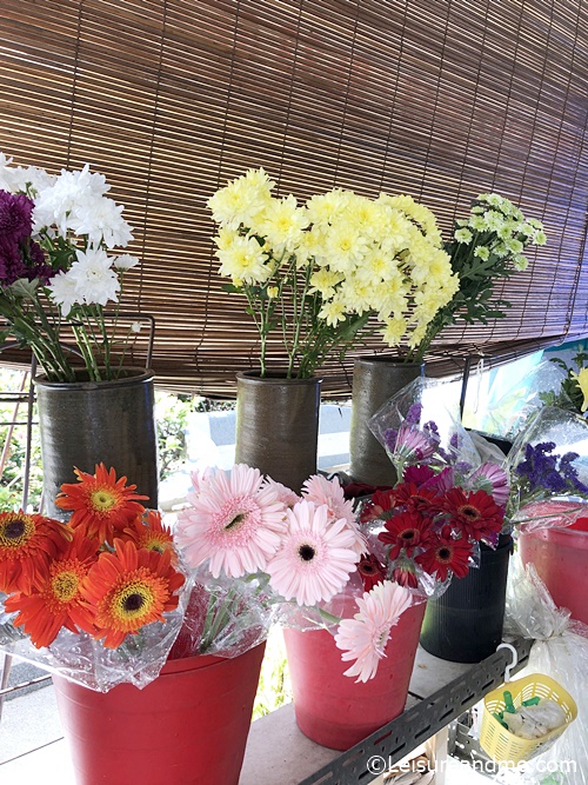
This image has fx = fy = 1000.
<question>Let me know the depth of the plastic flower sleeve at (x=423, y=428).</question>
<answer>1.46 meters.</answer>
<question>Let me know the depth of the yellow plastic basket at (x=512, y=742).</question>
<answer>1.37 meters.</answer>
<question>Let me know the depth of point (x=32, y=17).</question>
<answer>1.36 meters.</answer>
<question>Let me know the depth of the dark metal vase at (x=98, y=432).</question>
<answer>1.25 meters.</answer>
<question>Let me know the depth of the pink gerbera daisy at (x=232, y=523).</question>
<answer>1.05 meters.</answer>
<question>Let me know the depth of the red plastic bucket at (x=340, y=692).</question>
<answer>1.23 meters.</answer>
